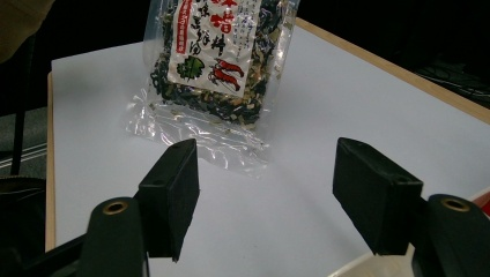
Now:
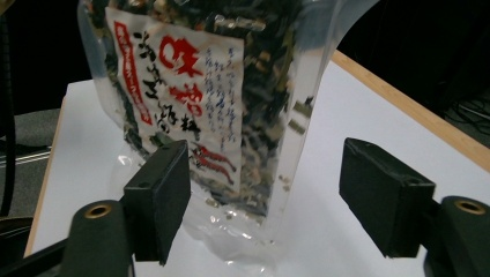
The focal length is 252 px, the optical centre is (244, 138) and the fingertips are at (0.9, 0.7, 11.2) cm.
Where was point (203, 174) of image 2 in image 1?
[216, 89]
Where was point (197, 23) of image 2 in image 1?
out of view
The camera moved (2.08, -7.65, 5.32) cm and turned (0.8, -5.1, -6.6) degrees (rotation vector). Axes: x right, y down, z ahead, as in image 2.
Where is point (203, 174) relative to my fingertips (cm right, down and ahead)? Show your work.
Match in image 1: (216, 89)
Lens distortion: small
Corrected for the turn = (216, 89) rotated by (-0.8, 5.1, 6.6) degrees = (244, 91)
Shift in y = 91 - 174 = -83 px
Pixels from centre = 91 - 138 = -47 px
Depth = (focal length * move down - pixels from centre * move ahead) / shift = (252 * (-7.65) - (-47) * 5.32) / (-83) = (-1927.8 - (-250.04)) / (-83) = -1677.76 / (-83) = 20.2 cm
Right of the camera = (x - centre x) * depth / focal length = (203 - 244) * 20.2 / 252 = -3.3 cm
Down from the camera = (y - centre y) * depth / focal length = (174 - 138) * 20.2 / 252 = 2.9 cm
Offset = (right, down, depth) - fingertips = (-3.3, 2.9, 20.2) - (0.9, 0.7, 11.2) = (-4.2, 2.2, 9.0) cm
Would closing now pinch that exact spot? no
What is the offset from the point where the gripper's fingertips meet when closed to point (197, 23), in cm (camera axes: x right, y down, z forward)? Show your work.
Match in image 1: out of view, so can't triangulate
Depth by eye ~ 12.7 cm
Right of the camera = (x - centre x) * depth / focal length = (197 - 244) * 12.7 / 252 = -2.4 cm
Down from the camera = (y - centre y) * depth / focal length = (23 - 138) * 12.7 / 252 = -5.8 cm
Offset = (right, down, depth) - fingertips = (-2.4, -5.8, 12.7) - (0.9, 0.7, 11.2) = (-3.3, -6.5, 1.5) cm
Would closing now pinch that exact spot? no
